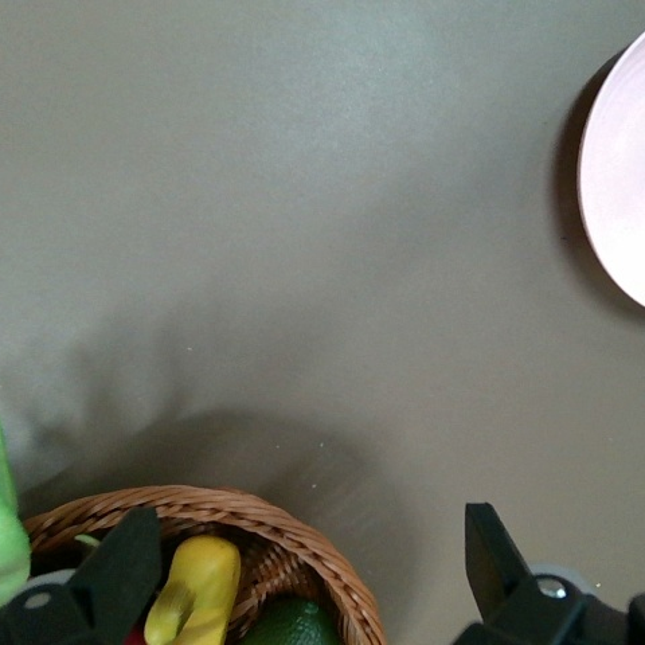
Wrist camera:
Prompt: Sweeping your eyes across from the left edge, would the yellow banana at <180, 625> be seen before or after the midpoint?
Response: Before.

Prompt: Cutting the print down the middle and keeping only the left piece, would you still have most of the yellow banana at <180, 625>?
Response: Yes.

